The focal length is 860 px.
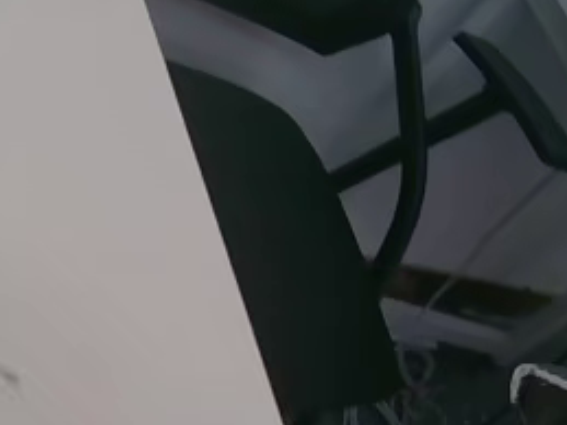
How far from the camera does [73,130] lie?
32.6 centimetres

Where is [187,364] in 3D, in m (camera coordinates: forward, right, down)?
(0.274, -0.031, 0.049)

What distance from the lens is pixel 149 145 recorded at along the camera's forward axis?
0.35 meters

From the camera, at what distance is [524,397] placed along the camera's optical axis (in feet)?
0.35

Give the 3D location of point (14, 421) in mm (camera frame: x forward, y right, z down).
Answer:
(219, -72, 56)

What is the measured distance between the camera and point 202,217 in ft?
1.11

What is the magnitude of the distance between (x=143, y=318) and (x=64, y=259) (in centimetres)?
3.2

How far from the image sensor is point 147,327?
0.28m

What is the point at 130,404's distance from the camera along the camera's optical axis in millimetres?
247

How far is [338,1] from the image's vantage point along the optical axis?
984mm

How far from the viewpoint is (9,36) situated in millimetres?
341

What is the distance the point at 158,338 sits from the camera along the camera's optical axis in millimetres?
274

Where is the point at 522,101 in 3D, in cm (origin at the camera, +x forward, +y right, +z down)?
(90.2, 23.0, -10.4)
